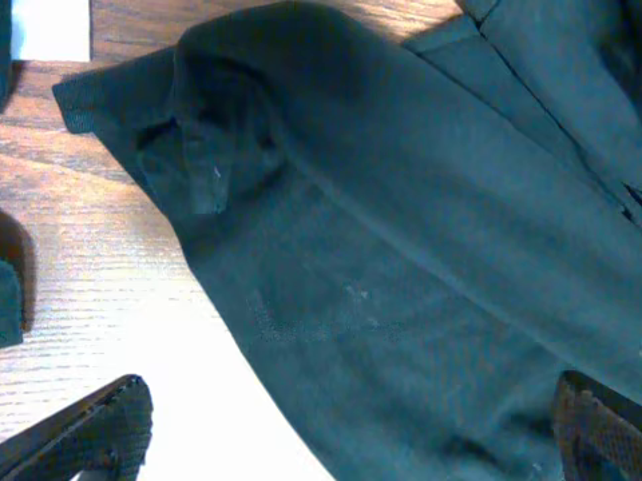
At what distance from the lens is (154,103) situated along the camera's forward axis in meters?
0.192

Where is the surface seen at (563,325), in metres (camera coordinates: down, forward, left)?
(0.050, 0.248, -0.143)

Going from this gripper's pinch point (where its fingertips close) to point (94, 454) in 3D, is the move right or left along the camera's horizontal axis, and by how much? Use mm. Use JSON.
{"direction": "left", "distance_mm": 44}

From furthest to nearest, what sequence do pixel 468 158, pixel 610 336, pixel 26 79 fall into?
pixel 610 336 → pixel 468 158 → pixel 26 79

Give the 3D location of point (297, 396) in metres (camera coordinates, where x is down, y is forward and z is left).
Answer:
(0.079, 0.221, 0.012)

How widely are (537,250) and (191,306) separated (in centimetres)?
18.8

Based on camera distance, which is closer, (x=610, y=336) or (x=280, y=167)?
(x=280, y=167)

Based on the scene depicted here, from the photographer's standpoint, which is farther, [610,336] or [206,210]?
[610,336]

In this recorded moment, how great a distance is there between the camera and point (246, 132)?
203mm

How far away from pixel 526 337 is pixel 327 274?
0.126 metres

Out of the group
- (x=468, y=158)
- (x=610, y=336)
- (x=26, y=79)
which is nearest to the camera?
(x=26, y=79)

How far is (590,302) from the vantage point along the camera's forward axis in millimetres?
250

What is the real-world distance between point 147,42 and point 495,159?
18.0cm

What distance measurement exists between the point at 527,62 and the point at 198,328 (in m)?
0.220

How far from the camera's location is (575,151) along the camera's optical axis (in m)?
0.242

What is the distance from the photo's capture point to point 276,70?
0.203m

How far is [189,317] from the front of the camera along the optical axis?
208 millimetres

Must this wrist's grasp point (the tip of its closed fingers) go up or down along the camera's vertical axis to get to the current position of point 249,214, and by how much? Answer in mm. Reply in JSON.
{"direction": "up", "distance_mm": 46}

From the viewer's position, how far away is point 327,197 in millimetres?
215

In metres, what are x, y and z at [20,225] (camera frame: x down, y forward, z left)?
(-0.007, 0.191, 0.128)

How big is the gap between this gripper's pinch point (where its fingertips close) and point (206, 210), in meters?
0.130

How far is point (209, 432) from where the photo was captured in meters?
0.213

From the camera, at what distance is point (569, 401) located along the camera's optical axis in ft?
0.279

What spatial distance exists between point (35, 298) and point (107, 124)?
8.2 cm

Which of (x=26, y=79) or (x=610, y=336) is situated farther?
(x=610, y=336)

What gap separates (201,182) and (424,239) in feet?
0.377

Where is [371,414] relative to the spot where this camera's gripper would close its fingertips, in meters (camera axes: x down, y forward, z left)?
(0.059, 0.135, -0.023)
